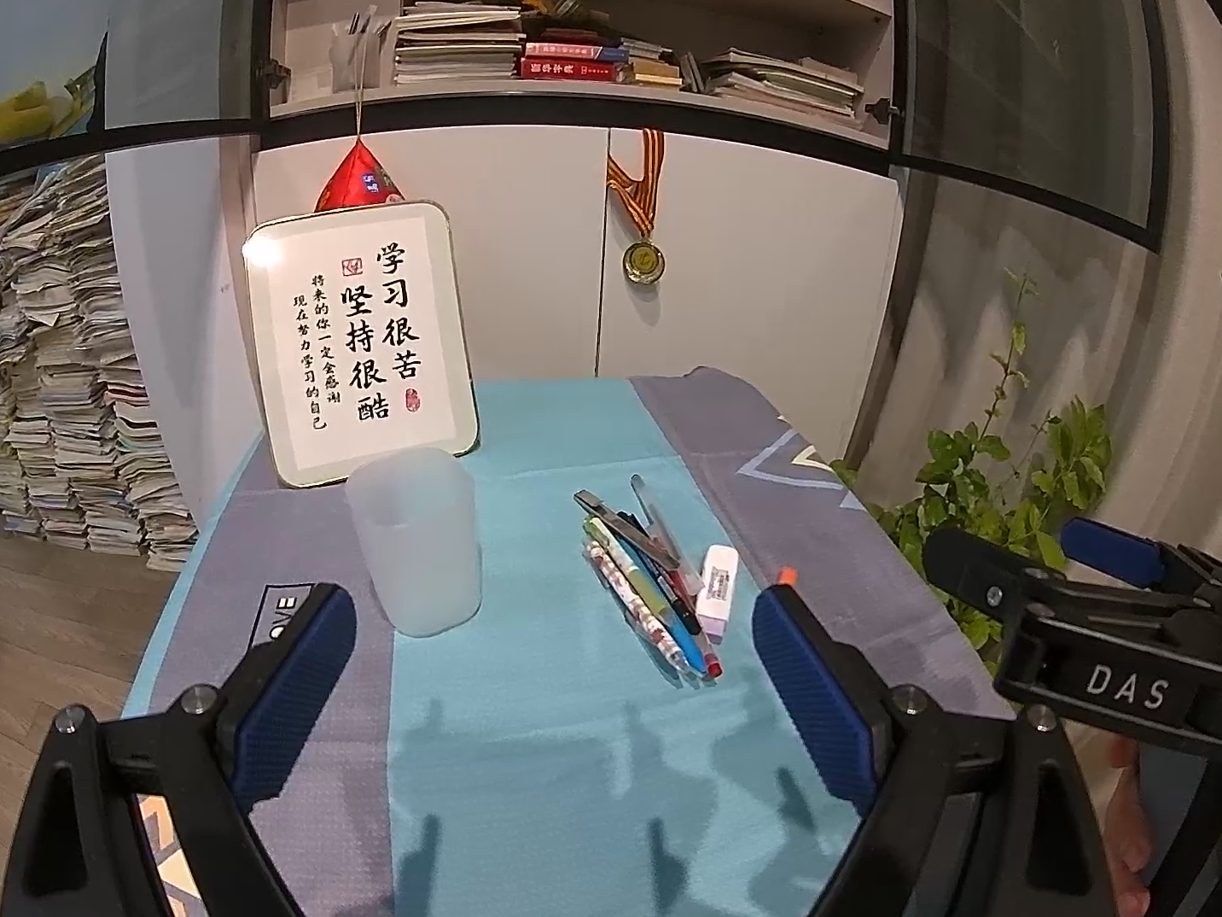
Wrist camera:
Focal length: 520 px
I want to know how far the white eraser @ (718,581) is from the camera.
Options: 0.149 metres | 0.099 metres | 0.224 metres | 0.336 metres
0.336 metres
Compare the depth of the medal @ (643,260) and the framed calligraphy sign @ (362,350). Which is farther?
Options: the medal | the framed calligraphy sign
the medal
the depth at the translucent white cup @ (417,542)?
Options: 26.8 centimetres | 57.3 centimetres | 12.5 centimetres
26.8 centimetres
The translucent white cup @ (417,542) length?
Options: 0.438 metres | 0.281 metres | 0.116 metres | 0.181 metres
0.116 metres
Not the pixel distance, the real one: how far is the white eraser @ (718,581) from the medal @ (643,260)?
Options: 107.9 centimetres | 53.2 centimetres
53.2 centimetres
